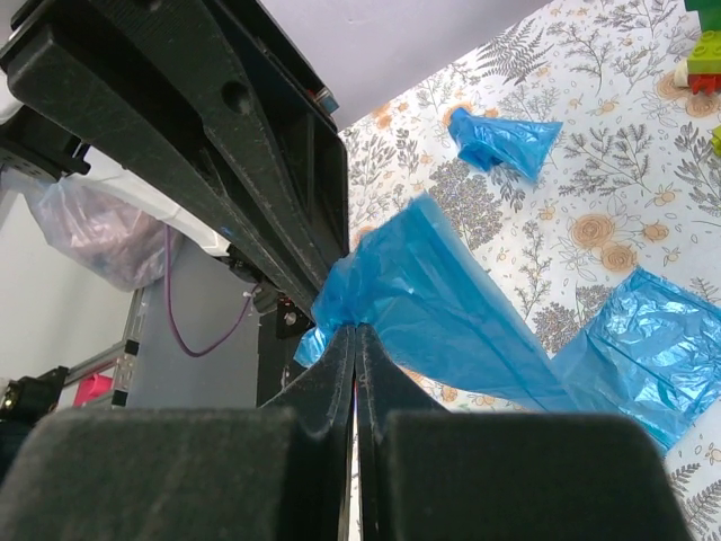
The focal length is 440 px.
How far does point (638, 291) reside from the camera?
1.296 feet

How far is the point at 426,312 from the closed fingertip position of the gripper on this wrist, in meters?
0.03

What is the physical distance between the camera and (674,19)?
48.9 cm

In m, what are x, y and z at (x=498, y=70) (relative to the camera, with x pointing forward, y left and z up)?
(0.623, -0.195, 0.290)

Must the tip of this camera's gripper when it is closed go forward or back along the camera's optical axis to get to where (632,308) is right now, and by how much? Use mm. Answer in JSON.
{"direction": "forward", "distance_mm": 243}

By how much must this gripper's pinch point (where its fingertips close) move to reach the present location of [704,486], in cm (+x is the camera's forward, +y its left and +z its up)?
(17.0, -25.2, -13.5)

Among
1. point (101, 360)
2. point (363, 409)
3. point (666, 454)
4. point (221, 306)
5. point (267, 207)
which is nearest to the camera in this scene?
point (363, 409)

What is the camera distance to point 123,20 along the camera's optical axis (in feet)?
0.38

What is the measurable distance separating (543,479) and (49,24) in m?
0.15

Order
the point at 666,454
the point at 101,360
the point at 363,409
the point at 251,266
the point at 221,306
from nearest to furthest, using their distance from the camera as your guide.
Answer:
the point at 363,409, the point at 666,454, the point at 251,266, the point at 221,306, the point at 101,360

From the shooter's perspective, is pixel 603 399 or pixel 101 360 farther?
pixel 101 360

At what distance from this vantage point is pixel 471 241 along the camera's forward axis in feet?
1.74

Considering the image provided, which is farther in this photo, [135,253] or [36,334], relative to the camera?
[36,334]

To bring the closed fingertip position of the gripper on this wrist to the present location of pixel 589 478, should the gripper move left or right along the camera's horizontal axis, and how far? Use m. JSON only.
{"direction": "right", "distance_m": 0.018}

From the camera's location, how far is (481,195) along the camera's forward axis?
550 mm

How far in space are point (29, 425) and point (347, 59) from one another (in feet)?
3.39

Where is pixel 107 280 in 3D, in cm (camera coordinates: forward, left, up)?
(93.9, 54.1, -1.0)

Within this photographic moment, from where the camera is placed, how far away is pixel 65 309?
2.10 m

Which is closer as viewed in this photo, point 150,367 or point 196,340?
point 196,340

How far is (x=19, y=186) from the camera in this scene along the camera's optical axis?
0.84m

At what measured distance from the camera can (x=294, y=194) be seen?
5.86 inches

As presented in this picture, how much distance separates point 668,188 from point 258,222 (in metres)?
0.43

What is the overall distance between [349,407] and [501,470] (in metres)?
0.06

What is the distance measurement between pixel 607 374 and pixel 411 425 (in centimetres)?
41.6

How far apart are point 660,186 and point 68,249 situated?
964mm

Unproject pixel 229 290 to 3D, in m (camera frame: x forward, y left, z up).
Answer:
(0.807, 0.240, -0.027)

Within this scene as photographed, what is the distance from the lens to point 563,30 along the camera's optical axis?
1.902ft
